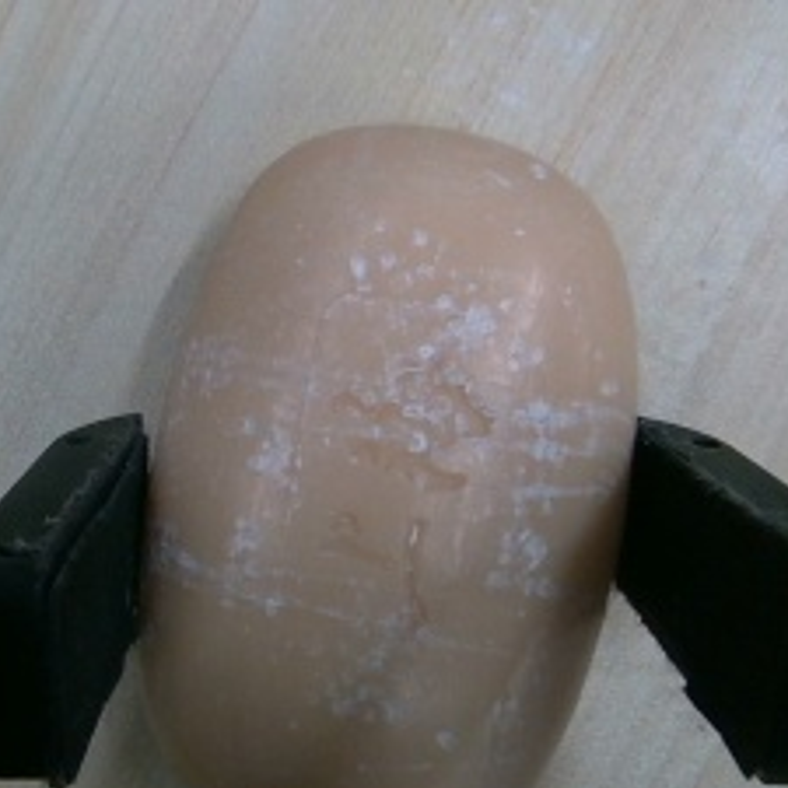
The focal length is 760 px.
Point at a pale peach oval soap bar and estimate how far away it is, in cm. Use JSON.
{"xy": [401, 425], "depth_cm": 7.4}
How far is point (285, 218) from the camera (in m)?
0.08
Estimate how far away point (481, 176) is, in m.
0.08
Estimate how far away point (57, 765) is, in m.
0.07
